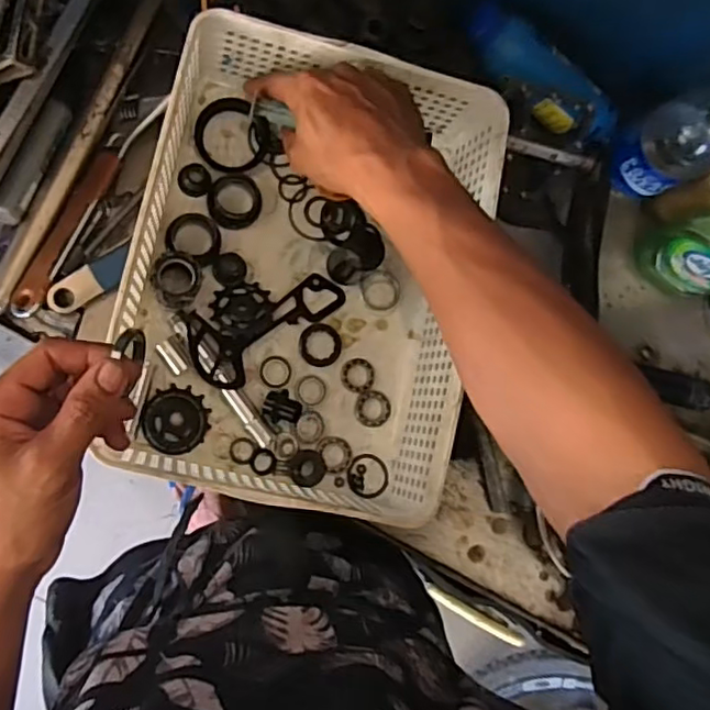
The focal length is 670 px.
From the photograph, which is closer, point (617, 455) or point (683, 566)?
point (683, 566)

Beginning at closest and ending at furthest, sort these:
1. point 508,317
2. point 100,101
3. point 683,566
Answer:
point 683,566, point 508,317, point 100,101

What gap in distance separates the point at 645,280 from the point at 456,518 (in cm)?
27.2

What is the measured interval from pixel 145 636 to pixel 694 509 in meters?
0.287

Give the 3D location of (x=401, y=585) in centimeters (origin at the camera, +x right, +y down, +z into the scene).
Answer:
(3.6, 20.0, 60.6)

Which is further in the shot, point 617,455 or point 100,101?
point 100,101

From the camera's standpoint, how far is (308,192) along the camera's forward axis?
55.0cm

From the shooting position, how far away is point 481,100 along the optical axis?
51.8cm

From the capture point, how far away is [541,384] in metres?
0.365

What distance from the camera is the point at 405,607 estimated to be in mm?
540

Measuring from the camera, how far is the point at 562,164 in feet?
1.924

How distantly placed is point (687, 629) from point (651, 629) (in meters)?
0.012

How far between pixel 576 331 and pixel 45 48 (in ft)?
1.281

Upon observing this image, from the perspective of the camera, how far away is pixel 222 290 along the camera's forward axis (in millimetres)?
520

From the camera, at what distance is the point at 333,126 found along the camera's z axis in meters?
0.435

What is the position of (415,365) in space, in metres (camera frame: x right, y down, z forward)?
(0.045, 0.007, 0.554)

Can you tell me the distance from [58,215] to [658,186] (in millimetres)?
483

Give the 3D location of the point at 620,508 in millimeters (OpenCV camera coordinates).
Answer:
(115, 68, 322)

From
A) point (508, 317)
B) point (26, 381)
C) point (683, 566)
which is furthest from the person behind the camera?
point (508, 317)

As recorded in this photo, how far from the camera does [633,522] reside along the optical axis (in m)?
0.314

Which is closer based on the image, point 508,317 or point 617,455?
point 617,455

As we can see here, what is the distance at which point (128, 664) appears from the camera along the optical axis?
34.7 centimetres

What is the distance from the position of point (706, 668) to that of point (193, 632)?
247 mm
